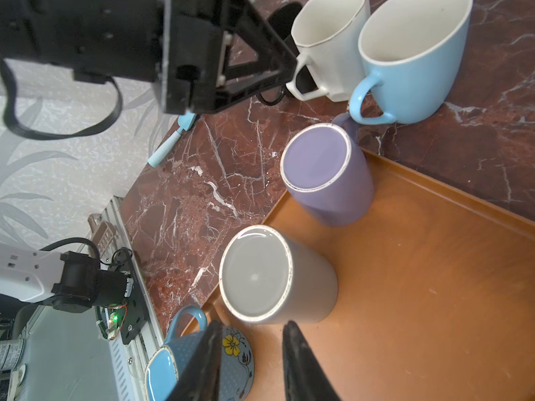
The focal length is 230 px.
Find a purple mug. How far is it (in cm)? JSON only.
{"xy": [323, 164], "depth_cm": 22.2}
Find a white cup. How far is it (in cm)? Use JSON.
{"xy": [278, 283], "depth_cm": 17.8}
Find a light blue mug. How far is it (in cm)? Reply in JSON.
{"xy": [168, 362], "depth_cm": 22.3}
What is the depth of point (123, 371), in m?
0.410
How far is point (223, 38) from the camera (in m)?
0.127
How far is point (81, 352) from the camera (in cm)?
50.6
